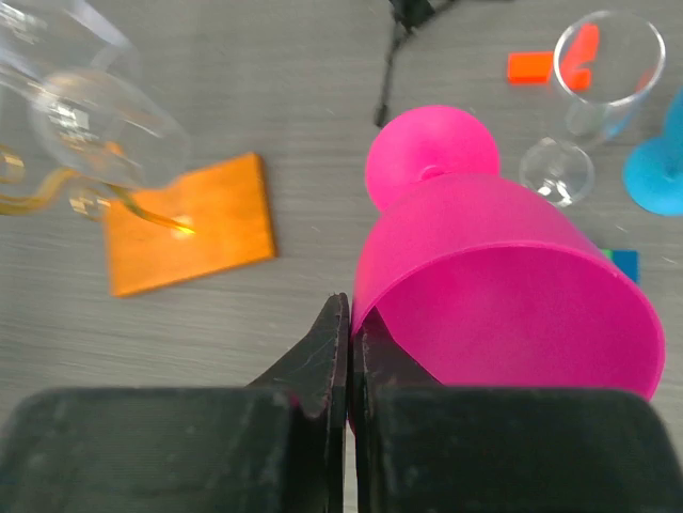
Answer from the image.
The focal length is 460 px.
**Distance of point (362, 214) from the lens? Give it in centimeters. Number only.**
49.1

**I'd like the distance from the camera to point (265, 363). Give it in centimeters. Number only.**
50.3

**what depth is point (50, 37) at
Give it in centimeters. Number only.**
32.9

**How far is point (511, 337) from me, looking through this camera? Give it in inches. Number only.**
6.3

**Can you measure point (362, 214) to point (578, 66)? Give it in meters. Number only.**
0.259

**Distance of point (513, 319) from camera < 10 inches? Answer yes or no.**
Yes.

